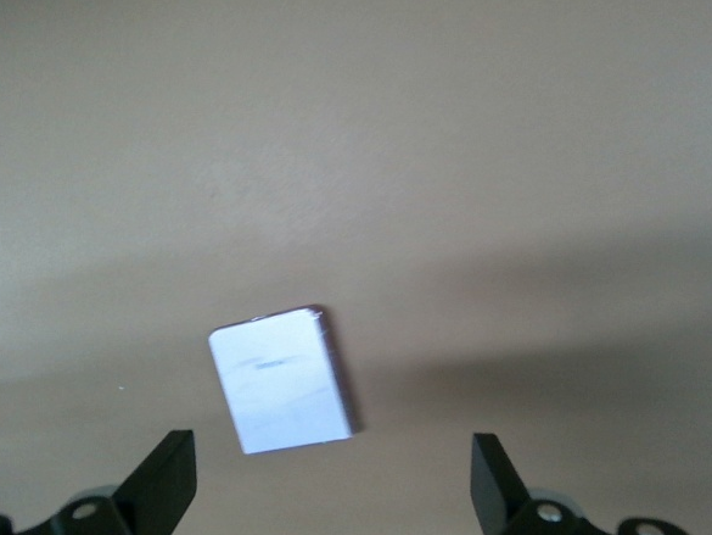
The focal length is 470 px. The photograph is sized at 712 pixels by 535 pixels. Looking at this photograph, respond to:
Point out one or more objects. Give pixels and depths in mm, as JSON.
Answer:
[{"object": "phone", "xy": [281, 379], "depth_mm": 295}]

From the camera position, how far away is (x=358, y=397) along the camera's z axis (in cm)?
29.9

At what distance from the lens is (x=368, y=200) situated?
28.6cm

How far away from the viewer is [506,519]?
0.111 meters

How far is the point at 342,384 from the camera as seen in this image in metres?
0.300

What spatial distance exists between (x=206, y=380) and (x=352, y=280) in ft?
0.405

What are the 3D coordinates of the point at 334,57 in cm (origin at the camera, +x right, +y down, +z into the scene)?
(-1.3, -12.5, 28.3)

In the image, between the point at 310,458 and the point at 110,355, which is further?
the point at 110,355

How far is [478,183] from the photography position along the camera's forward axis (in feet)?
0.894

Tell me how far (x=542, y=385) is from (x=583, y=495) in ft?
0.237

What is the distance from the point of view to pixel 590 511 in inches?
10.85

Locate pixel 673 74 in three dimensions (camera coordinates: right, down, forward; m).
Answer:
(0.170, -0.103, 0.247)

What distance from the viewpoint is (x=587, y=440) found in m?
0.273

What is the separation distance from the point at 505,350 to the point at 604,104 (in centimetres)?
14.9

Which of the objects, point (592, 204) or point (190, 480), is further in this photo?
point (592, 204)

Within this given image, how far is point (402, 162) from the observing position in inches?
11.04

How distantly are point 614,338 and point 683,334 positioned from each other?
3.7 cm
